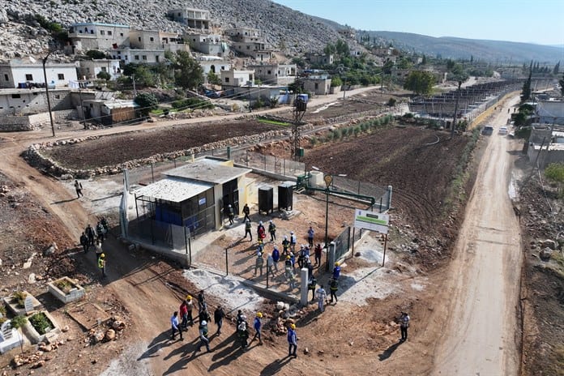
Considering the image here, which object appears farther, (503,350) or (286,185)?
(286,185)

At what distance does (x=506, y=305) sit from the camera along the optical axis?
49.1 feet

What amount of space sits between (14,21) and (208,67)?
39.9 m

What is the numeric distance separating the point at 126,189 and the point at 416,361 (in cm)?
1703

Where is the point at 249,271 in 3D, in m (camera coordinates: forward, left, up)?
(16.30, 1.36, -3.44)

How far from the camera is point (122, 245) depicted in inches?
721

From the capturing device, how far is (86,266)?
1669 cm

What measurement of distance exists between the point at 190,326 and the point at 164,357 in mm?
1498

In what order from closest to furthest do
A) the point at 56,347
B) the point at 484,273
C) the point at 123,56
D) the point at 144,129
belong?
the point at 56,347, the point at 484,273, the point at 144,129, the point at 123,56

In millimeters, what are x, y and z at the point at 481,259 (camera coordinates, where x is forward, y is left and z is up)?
(18547, -9406, -3377)

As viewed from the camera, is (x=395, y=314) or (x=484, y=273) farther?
(x=484, y=273)

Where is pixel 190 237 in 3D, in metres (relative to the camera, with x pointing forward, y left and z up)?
(18.36, 4.25, -2.29)

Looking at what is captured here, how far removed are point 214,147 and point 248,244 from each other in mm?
19364

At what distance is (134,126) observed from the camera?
43.7 meters

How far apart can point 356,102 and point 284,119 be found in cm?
2819

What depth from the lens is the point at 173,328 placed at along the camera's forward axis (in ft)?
40.6

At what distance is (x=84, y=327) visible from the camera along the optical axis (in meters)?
12.9

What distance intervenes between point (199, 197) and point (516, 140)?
44123 millimetres

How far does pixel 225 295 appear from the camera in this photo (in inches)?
582

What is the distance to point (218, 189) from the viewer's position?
19.4 meters

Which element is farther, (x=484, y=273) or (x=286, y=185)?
(x=286, y=185)

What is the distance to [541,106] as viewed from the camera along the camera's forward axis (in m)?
58.7

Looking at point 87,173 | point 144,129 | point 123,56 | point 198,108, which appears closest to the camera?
point 87,173
